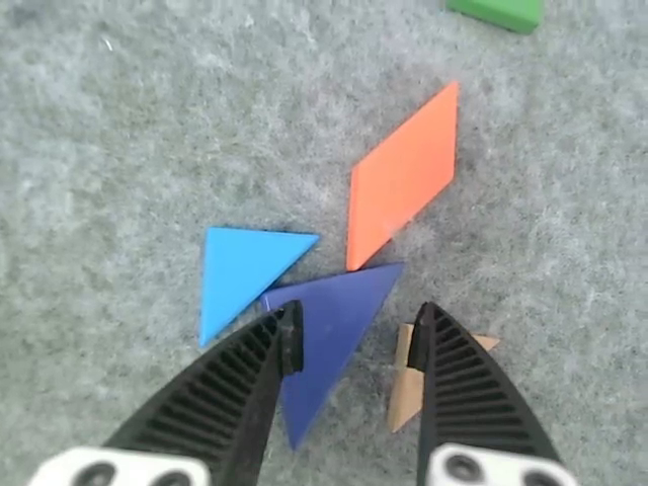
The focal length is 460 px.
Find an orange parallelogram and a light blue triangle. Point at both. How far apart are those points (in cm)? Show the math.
Orange parallelogram: pixel (402, 176), depth ≈ 15.4 cm
Light blue triangle: pixel (237, 273), depth ≈ 13.6 cm
Gap in the image plane ≈ 6.1 cm
Depth gap = 15.4 - 13.6 = 1.8 cm
Straight-line distance = √(gap in the image plane² + depth gap²) = √(6.1² + 1.8²) = 6.4 cm
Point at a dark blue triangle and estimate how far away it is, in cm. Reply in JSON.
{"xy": [328, 323], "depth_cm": 14.3}
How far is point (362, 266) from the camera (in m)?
0.15
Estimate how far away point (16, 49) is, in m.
0.13
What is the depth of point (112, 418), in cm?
13.2
